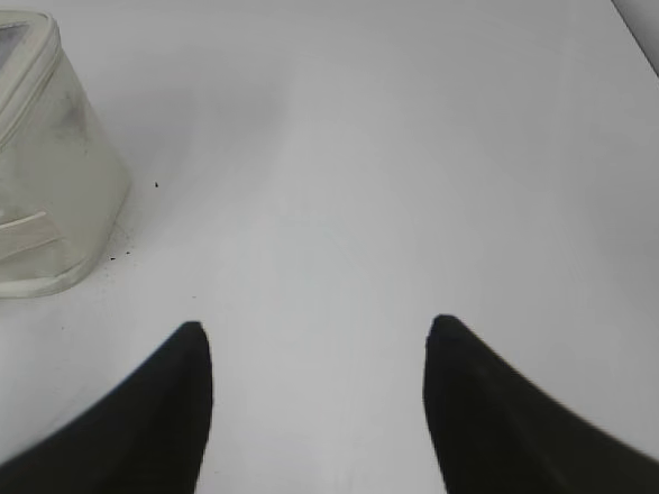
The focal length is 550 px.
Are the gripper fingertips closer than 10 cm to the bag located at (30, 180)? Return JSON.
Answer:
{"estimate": false}
